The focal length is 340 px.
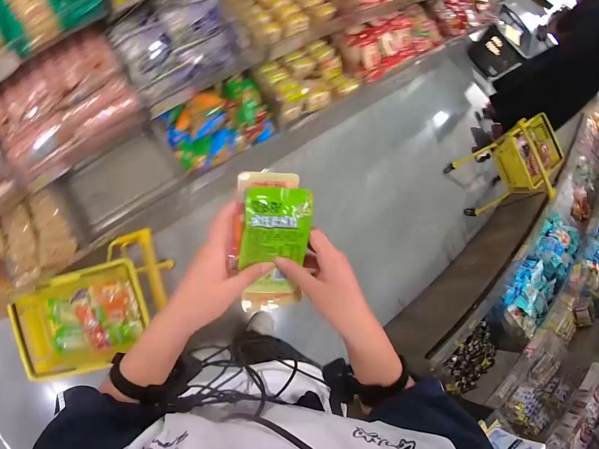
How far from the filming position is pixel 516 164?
1313 millimetres

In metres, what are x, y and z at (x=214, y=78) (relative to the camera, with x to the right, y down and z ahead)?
(-0.174, -0.316, 0.655)

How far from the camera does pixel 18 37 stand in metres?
0.343

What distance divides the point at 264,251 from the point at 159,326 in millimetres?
130

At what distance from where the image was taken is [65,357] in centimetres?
86.4

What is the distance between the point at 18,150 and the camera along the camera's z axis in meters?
0.446

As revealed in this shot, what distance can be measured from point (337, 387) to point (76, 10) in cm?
70.6

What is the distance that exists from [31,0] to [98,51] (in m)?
0.183

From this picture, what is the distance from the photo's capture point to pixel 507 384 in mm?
742

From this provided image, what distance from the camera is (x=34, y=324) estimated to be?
0.754m

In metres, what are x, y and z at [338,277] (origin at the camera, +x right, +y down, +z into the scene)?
(0.041, 0.053, 0.336)

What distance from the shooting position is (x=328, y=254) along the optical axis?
33.7cm

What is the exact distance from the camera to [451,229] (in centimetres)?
166.9

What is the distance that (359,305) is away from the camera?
338mm

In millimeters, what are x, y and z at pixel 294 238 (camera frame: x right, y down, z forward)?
(-5, 14, 336)
